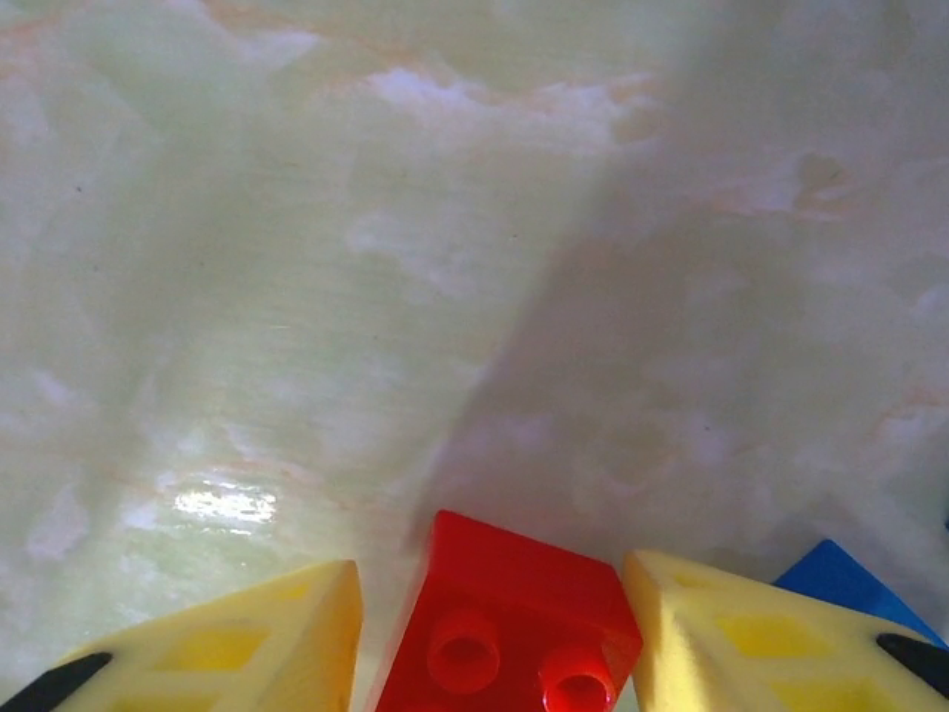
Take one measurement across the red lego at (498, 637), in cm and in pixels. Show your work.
Physical size ≈ 3.2 cm
Endpoints: (412, 611), (626, 677)
Apparent size = √((626 - 412)² + (677 - 611)²) = 224 px
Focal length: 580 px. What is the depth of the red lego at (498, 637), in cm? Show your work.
Depth = focal length × physical size / apparent size = 580 × 3.2 / 224 = 8.3 cm
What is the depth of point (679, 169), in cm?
8.4
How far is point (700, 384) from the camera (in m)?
0.091
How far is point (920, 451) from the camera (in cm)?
9.2
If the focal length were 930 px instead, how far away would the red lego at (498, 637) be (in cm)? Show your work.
Depth = focal length × physical size / apparent size = 930 × 3.2 / 224 = 13.3 cm
